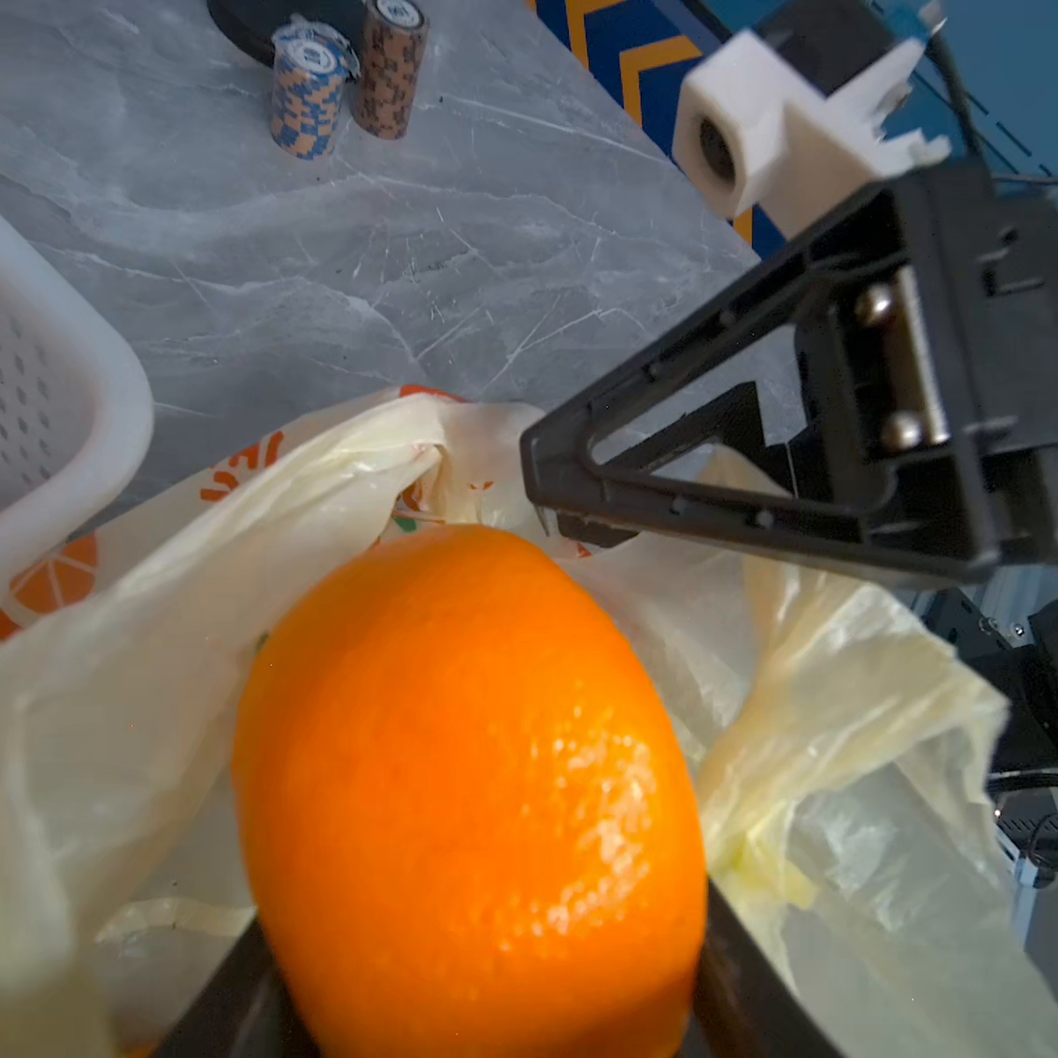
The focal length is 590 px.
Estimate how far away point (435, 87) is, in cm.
46.3
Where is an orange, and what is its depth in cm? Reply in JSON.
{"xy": [473, 843], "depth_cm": 6.0}
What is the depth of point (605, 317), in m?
0.42
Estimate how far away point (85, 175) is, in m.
0.31
